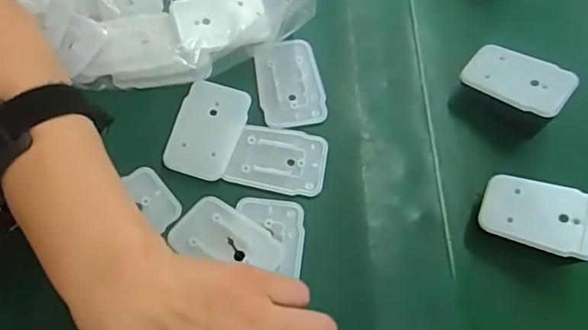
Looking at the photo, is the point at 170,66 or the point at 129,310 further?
the point at 170,66

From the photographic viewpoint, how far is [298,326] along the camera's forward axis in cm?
28.3

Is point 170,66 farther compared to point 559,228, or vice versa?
point 170,66

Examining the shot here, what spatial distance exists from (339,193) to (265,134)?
0.064m

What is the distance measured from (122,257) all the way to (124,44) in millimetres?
183

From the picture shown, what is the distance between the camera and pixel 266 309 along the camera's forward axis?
276mm

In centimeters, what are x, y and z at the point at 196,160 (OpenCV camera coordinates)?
(-6.4, -0.3, 36.6)

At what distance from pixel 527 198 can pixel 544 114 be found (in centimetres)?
5.6

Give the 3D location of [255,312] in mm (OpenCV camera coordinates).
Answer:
(-19, 72, 272)

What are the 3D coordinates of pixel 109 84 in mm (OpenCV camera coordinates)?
(-128, -56, 383)

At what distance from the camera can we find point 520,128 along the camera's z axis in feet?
1.335

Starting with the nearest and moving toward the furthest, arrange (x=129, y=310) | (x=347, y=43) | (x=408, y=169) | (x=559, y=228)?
(x=129, y=310)
(x=559, y=228)
(x=408, y=169)
(x=347, y=43)

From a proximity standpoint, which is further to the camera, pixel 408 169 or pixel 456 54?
pixel 456 54

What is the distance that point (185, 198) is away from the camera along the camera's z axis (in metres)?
0.359

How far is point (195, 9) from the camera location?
0.391m

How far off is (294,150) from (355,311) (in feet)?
0.386

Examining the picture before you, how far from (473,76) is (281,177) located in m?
0.150

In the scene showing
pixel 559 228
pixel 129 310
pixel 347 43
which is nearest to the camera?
pixel 129 310

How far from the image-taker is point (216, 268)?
0.920 feet

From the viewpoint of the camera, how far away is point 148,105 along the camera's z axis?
0.384m

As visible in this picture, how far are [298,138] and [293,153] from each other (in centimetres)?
1.2

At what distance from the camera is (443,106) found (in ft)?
1.357

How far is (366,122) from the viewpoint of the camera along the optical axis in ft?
1.273
